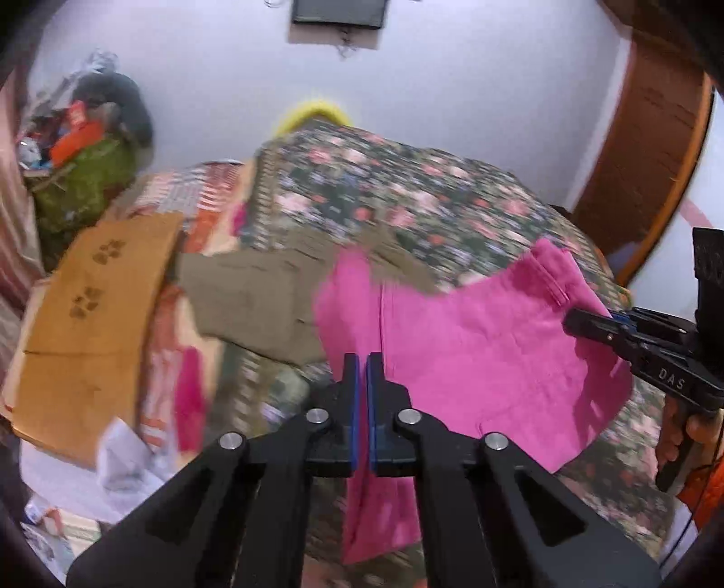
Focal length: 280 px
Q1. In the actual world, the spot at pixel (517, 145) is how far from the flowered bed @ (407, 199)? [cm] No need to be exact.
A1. 157 centimeters

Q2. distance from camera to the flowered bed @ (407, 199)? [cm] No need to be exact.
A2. 51 centimeters

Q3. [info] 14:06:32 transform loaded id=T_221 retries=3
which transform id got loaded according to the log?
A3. T_221

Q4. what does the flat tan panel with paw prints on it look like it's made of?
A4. it looks like it's made of cardboard.

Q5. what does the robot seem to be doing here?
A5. it seems to be handling a piece of clothing over the bed, maybe to fold it.

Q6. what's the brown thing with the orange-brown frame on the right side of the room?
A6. it looks like a wooden door in its frame.

